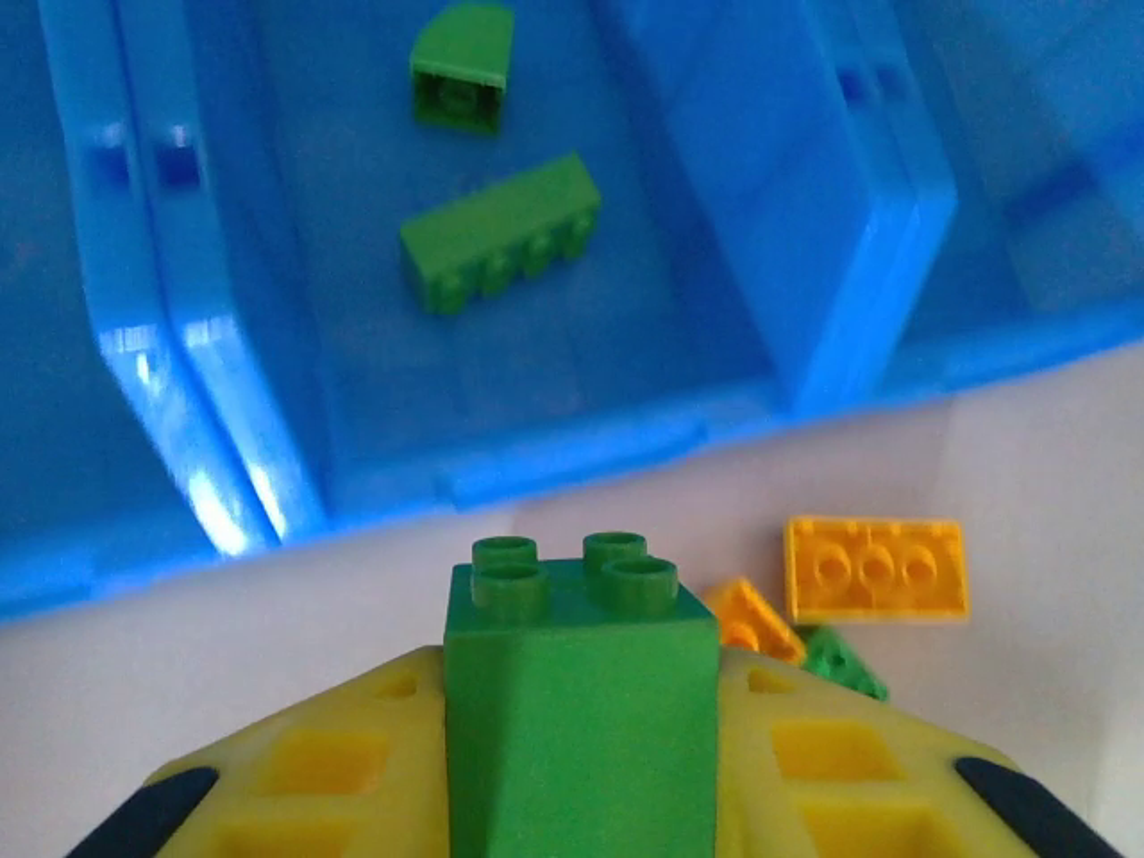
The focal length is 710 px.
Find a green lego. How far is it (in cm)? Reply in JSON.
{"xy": [462, 52], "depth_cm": 22.7}
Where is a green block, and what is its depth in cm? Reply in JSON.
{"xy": [581, 662], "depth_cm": 7.0}
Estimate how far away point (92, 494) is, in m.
0.21
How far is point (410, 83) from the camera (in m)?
0.26
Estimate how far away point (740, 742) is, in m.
0.07
